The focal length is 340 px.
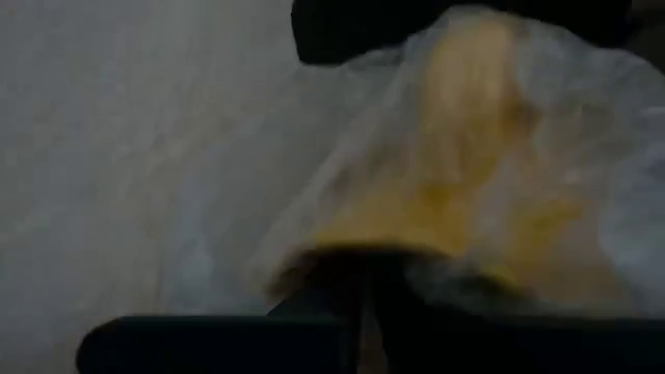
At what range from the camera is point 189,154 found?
126 mm

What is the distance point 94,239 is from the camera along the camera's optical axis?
0.321ft

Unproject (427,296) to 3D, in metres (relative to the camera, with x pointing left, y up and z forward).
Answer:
(-0.018, -0.021, 0.064)

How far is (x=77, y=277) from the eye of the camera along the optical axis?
92 mm

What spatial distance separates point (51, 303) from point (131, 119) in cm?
6.4

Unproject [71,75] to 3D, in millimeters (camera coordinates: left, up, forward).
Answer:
(91, 39, 115)

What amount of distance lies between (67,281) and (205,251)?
0.122ft

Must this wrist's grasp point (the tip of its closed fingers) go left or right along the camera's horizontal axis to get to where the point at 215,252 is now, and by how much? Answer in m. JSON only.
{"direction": "left", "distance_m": 0.051}

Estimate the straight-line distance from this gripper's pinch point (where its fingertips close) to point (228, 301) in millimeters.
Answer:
48

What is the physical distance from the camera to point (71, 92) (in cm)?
11.3

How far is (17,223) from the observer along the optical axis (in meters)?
0.091

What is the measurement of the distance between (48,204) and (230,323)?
0.095m

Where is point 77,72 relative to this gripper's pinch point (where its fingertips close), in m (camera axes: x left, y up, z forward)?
(0.100, 0.059, 0.007)

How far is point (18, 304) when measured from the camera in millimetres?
83

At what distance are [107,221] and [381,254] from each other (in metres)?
0.083

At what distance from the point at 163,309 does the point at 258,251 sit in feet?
0.109

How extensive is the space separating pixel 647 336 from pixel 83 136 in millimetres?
140

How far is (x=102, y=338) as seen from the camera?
0.112ft

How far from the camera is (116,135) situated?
0.115m

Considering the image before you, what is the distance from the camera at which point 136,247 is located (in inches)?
4.06

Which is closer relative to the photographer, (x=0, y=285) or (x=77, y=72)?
(x=0, y=285)

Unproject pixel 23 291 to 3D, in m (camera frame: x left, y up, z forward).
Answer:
(0.079, -0.026, 0.085)

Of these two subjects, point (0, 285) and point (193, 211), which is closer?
point (0, 285)
